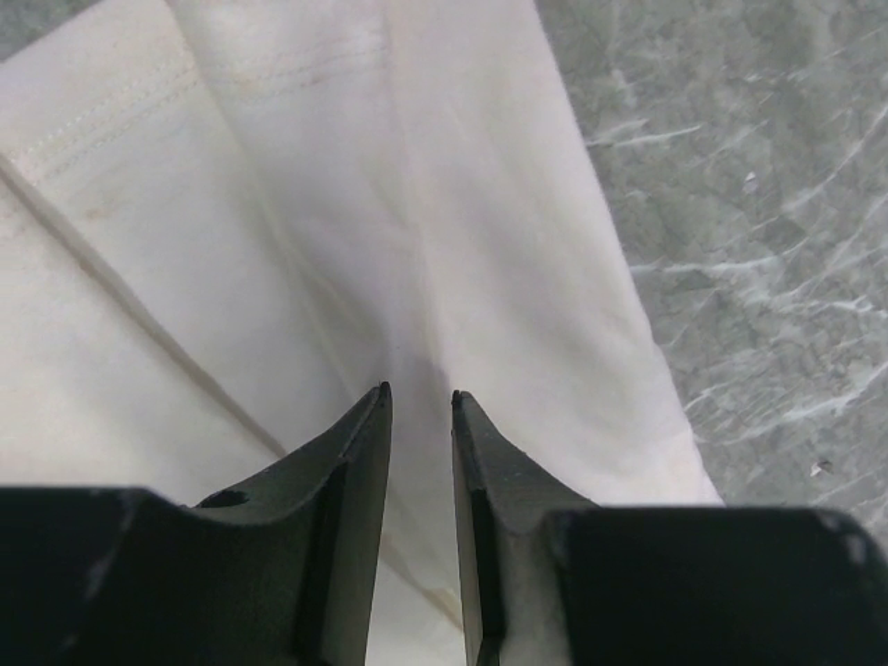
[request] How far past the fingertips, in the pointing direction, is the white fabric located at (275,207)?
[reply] Approximately 1.3 in.
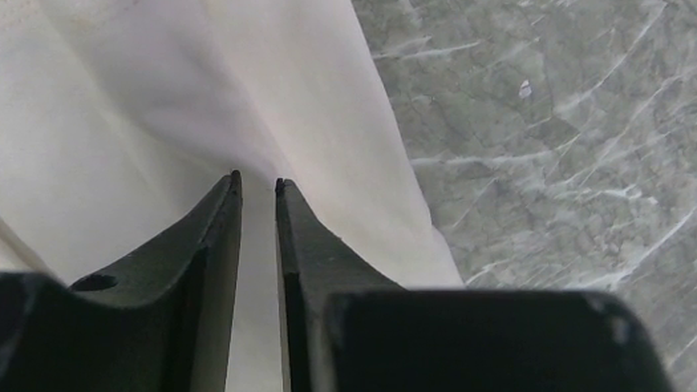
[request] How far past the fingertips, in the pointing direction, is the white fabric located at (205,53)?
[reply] Approximately 1.4 in.
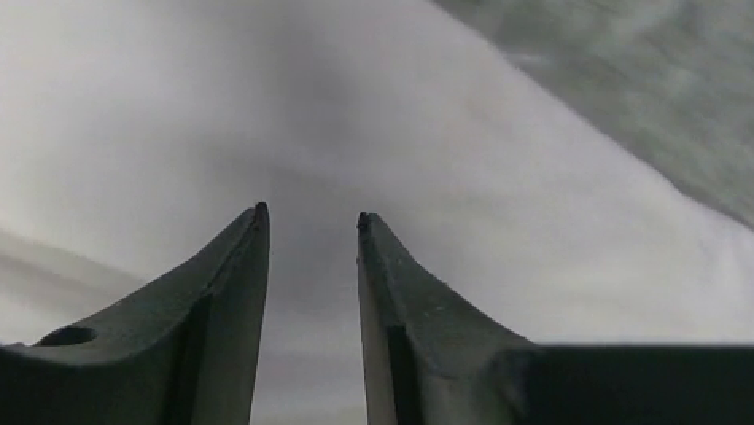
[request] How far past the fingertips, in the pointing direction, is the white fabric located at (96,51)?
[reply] Approximately 1.2 in.
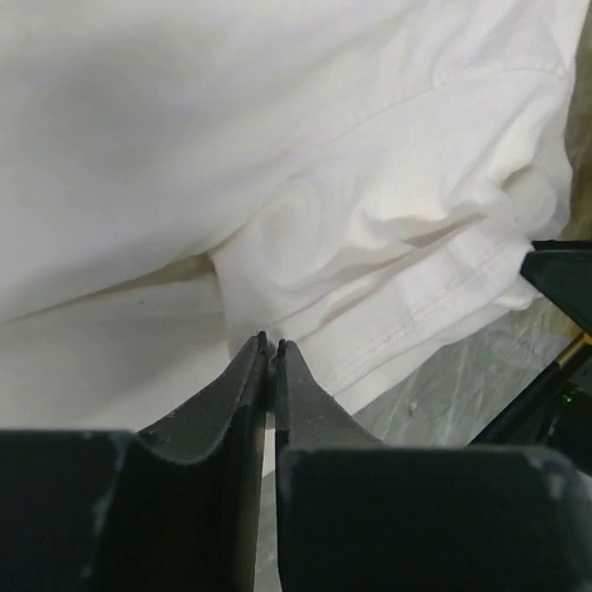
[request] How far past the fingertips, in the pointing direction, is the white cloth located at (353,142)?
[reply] Approximately 3.4 in.
